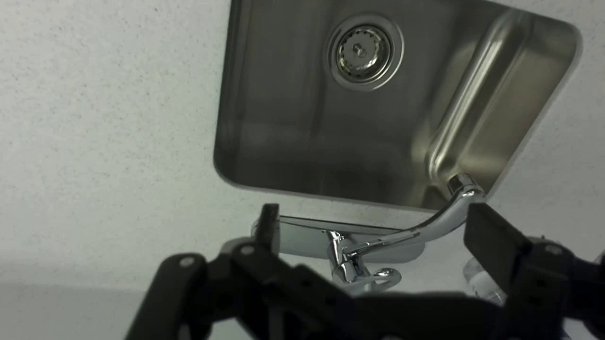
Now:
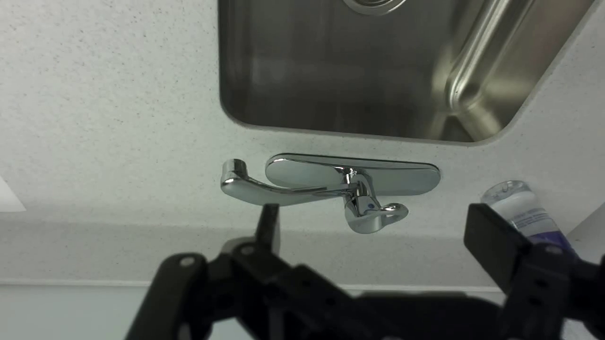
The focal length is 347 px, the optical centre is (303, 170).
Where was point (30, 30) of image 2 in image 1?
[33, 81]
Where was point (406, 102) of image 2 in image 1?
[388, 172]
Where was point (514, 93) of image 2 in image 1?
[489, 168]
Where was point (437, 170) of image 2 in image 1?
[421, 238]
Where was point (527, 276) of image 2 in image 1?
on the gripper
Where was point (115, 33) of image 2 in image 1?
[118, 89]
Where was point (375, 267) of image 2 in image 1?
out of view
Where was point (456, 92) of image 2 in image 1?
[435, 165]
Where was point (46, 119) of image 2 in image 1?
[27, 169]
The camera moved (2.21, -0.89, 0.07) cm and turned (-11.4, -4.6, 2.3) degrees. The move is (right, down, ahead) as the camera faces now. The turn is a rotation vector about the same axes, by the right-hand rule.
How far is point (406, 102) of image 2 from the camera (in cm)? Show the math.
Match in image 1: (388, 172)
Lens distortion: small
Without the rotation = (388, 172) rotated by (11.4, 4.6, -2.3) degrees = (419, 97)
Shift in x = 419 - 406 = 13 px
Pixels from centre = 419 - 303 = 116 px
Depth = (focal length * move right - pixels from centre * move ahead) / shift = (347 * 2.21 - 116 * 0.07) / 13 = (766.87 - 8.12) / 13 = 758.75 / 13 = 58.4 cm
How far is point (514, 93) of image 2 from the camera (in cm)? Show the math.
Match in image 1: (489, 168)
Lens distortion: small
Without the rotation = (489, 168) rotated by (11.4, 4.6, -2.3) degrees = (530, 87)
Shift in x = 530 - 514 = 16 px
Pixels from centre = 530 - 303 = 227 px
Depth = (focal length * move right - pixels from centre * move ahead) / shift = (347 * 2.21 - 227 * 0.07) / 16 = (766.87 - 15.89) / 16 = 750.98 / 16 = 46.9 cm
